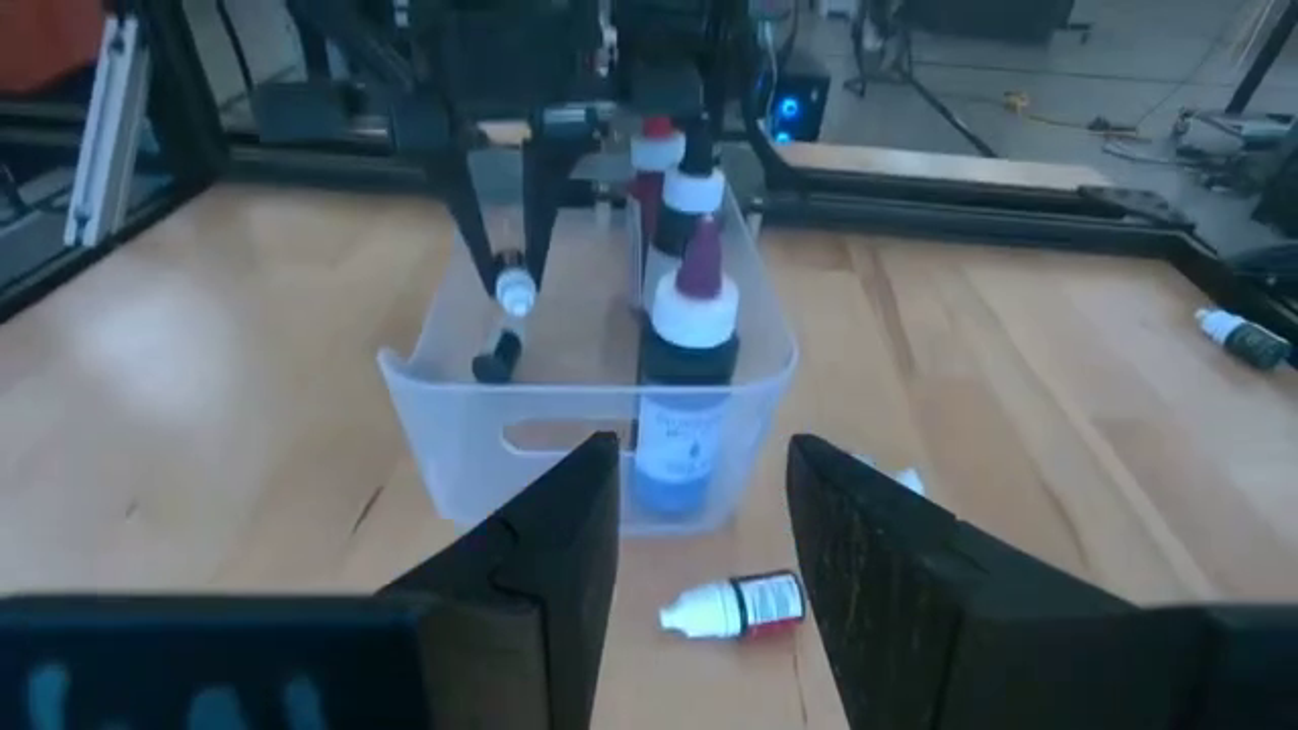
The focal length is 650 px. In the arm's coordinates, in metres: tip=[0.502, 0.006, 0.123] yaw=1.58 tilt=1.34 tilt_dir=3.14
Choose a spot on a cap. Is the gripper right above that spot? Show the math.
Cap: at (512, 295)
Going straight down, the gripper lands: below the image
Gap right in the image: about -0.070 m
Gap up in the image: about 0.187 m
Image right, in the arm's axes = (cos(yaw), sin(yaw)) = (cos(1.58), sin(1.58)) = (-0.009, 1.000)
Image up, in the arm's axes = (-sin(yaw), cos(yaw)) = (-1.000, -0.009)
Move = gap right * image right + gap up * image up = -0.070 * (-0.009, 1.000) + 0.187 * (-1.000, -0.009) = (-0.186, -0.072) m
New position = tip + move = (0.502, 0.006) + (-0.186, -0.072) = (0.316, -0.066) m
Length of the move = sqrt((-0.186)^2 + (-0.072)^2) = 0.199 m
Lined up (within 0.02 m)? 0.199 >= 0.02, so no
